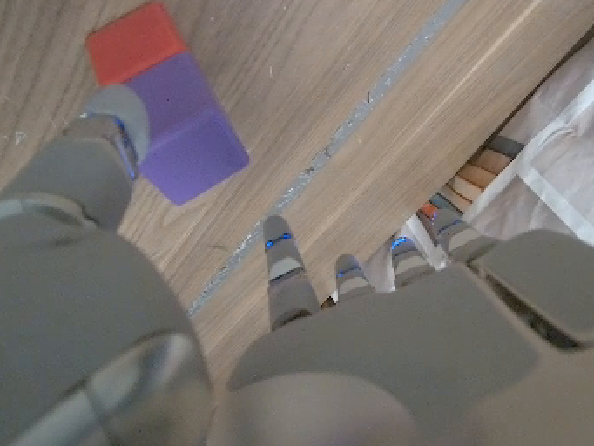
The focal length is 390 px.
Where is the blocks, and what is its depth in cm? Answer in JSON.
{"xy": [168, 100], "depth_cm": 15.9}
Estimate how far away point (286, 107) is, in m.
0.292
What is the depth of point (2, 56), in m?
0.178
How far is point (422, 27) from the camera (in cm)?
30.6
